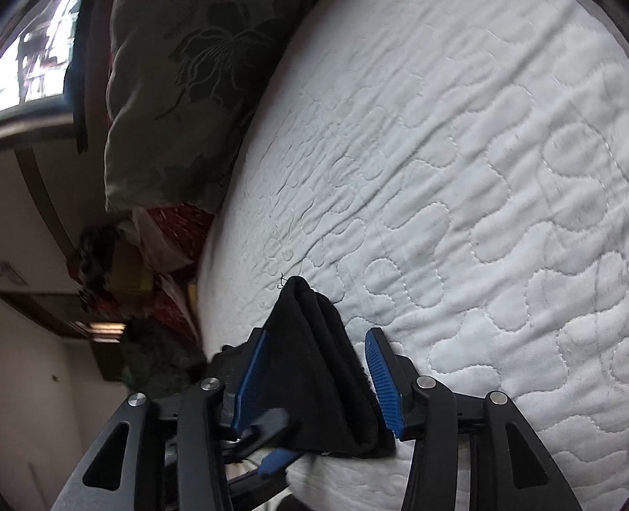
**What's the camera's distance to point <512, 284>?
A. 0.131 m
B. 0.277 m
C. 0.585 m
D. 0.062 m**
D.

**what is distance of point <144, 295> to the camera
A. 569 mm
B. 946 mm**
B.

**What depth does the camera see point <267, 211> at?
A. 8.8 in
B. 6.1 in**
A.

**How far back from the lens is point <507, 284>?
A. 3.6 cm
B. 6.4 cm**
B.

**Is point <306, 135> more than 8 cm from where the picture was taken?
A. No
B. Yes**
B.

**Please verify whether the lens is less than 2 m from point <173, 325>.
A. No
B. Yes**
B.

